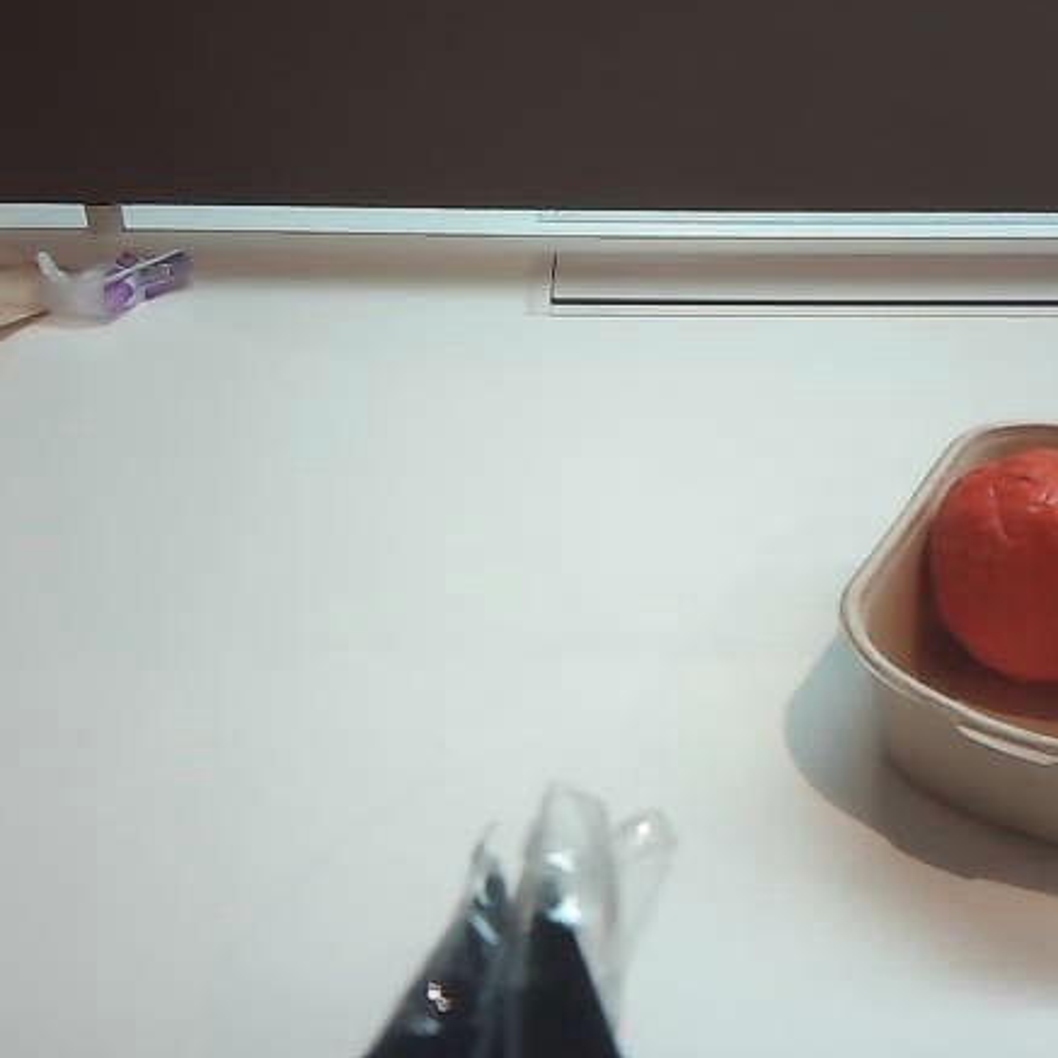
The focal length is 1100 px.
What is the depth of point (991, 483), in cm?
34.7
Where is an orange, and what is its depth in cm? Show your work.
Position in the image: (1054, 562)
Opposite edges: (1050, 449), (1050, 683)
Size in pixels = 683 − 449 = 234 px
Actual size ≈ 7.3 cm
Distance = focal length × actual size / size in pixels = 1100 × 7.3 / 234 = 34.3 cm
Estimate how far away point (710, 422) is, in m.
0.537
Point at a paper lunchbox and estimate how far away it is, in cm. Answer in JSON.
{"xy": [989, 744], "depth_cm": 27.3}
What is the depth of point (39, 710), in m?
0.349
